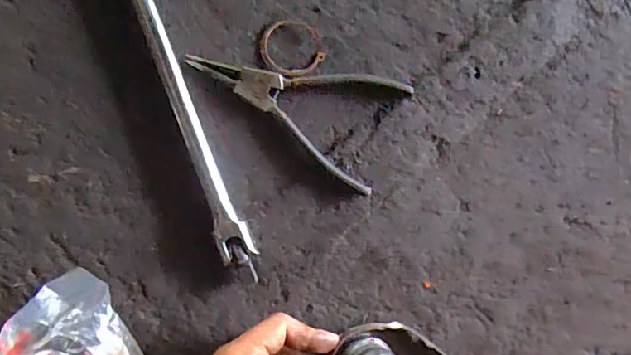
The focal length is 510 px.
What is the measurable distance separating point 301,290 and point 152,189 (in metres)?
0.14

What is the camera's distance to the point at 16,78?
393 millimetres

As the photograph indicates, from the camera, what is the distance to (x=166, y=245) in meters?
0.41

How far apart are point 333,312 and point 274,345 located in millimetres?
74

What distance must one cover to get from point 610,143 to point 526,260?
0.402ft

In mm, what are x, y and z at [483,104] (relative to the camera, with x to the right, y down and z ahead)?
(138, -60, 422)

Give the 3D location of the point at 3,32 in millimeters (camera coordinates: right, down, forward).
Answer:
(-237, -110, 390)

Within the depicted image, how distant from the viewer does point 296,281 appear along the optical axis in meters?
0.42

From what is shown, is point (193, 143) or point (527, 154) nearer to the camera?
point (193, 143)

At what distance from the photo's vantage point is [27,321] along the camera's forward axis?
37.2 centimetres

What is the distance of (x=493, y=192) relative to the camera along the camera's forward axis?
0.43m

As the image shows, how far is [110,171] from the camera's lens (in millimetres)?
400

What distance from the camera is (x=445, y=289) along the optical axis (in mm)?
435

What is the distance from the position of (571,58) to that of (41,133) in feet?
1.42

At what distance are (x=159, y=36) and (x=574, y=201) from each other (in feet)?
1.20

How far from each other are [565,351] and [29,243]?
0.45m

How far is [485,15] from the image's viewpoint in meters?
0.42

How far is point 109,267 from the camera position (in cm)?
40.5

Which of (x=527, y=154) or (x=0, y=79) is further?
(x=527, y=154)

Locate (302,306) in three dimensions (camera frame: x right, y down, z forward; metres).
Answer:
(-0.011, 0.106, 0.424)

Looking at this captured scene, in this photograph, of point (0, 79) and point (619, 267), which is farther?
point (619, 267)
